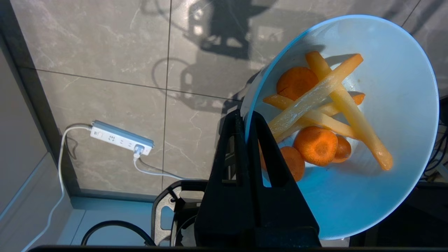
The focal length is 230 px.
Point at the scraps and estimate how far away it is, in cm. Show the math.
Location: (316, 145)
Edge pixels: (310, 163), (321, 127)
Size in the image = √((321 - 310)² + (163 - 127)²) = 38 px
Actual size ≈ 2.6 cm
Distance = focal length · actual size / size in the image = 230 · 2.6 / 38 = 15.7 cm
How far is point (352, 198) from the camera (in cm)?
16.3
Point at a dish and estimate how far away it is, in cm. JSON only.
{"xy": [396, 63], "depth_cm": 13.8}
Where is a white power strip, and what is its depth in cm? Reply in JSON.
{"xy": [120, 138], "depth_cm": 79.4}
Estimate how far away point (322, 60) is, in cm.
15.0
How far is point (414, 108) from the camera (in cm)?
14.3
